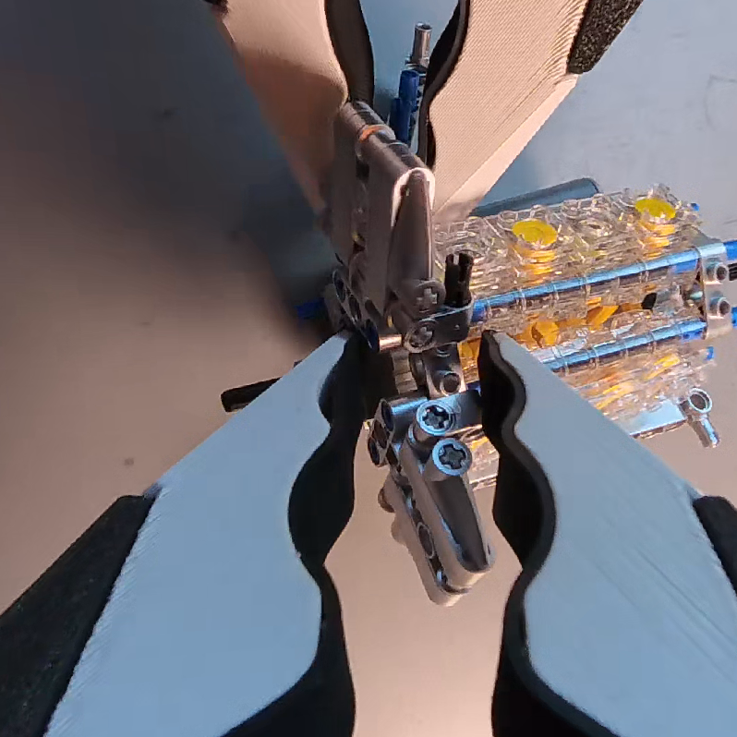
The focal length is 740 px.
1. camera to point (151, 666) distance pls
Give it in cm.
7.3 centimeters.
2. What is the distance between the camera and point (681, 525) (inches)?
3.4 inches.
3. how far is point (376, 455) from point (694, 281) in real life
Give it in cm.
8.4 centimeters.
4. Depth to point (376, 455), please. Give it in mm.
154 millimeters.
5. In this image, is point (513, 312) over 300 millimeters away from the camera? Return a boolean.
False
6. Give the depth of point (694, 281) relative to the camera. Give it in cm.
16.8 centimeters.
